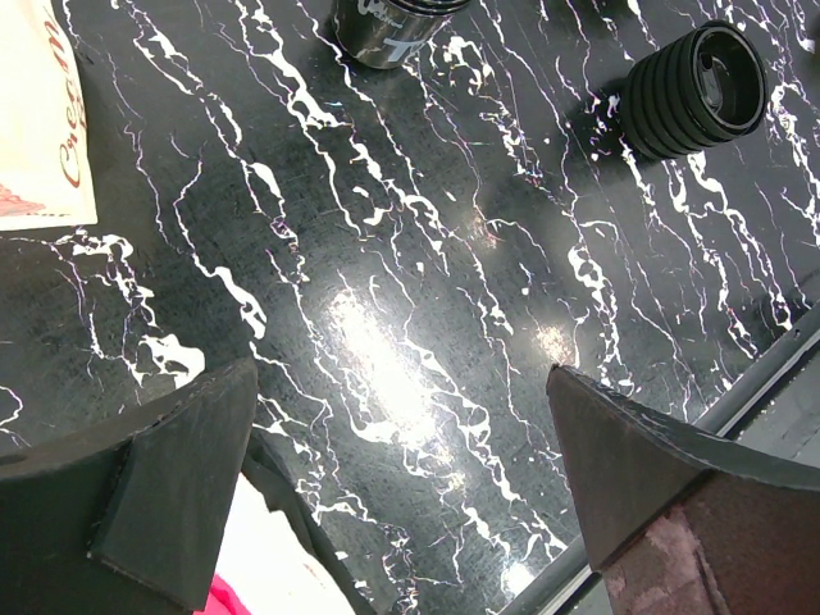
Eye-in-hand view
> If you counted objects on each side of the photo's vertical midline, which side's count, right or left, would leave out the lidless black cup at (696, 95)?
Left.
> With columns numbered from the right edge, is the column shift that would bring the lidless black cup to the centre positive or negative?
Positive.
